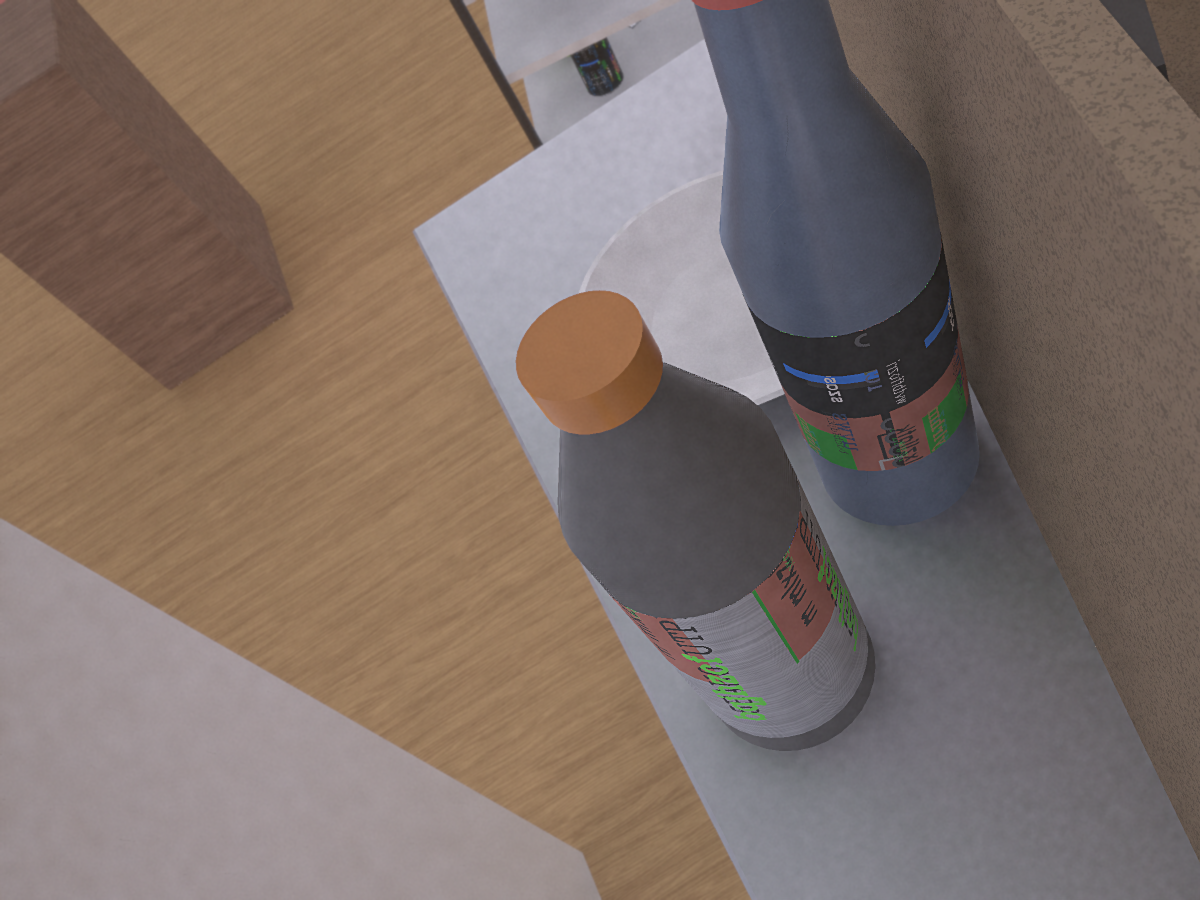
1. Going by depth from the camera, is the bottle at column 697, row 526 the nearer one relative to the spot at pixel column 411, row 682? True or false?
True
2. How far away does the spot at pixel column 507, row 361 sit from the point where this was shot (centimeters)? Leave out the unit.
50.7
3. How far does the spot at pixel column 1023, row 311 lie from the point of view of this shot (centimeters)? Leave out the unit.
25.6
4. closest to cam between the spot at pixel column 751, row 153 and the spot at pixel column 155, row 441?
spot at pixel column 751, row 153
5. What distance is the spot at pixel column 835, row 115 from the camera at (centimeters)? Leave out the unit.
24.9
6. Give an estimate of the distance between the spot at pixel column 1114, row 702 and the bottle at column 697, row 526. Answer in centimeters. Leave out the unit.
17.0
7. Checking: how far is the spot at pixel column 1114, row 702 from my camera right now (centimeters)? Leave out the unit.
31.8
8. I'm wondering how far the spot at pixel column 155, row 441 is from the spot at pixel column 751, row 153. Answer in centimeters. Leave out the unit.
216.3
